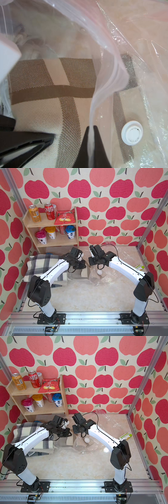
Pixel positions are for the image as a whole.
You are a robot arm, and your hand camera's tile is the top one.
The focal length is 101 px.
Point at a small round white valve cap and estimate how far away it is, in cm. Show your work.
Position in the image: (131, 134)
Endpoints: (121, 133), (143, 133)
Apparent size = 143 − 121 = 22 px
Real size ≈ 5.4 cm
Depth = focal length × real size / apparent size = 101 × 5.4 / 22 = 24.8 cm
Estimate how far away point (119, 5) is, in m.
0.348
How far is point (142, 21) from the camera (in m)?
0.328
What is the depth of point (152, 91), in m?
0.280
